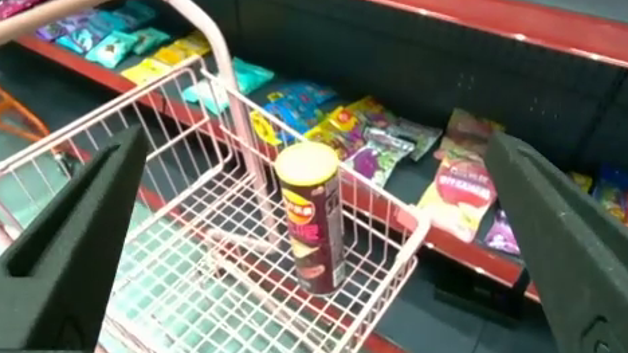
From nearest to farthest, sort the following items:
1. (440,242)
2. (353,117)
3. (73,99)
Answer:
(440,242) → (353,117) → (73,99)

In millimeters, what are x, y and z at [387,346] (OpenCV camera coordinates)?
(170, 398, 1049)

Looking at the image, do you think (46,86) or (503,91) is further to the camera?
(46,86)

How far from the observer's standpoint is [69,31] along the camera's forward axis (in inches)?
49.49

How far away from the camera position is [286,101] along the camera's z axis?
99.5 centimetres

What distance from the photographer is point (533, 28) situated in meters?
0.518

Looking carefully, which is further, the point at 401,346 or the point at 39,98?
the point at 39,98

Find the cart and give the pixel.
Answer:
(32, 30)

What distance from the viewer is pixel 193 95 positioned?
3.365ft

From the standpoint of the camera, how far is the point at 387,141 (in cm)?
90.8

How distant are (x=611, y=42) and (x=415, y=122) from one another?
56.8 cm

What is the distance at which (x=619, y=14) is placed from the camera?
19.39 inches

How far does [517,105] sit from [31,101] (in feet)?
5.922

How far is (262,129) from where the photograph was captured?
937mm

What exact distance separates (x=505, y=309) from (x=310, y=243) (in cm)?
75.0

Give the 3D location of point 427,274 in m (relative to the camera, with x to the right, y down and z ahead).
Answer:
(0.292, 0.253, 1.163)

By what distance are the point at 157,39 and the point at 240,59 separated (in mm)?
245

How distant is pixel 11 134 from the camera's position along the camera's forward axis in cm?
177.3

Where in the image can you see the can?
(310, 218)
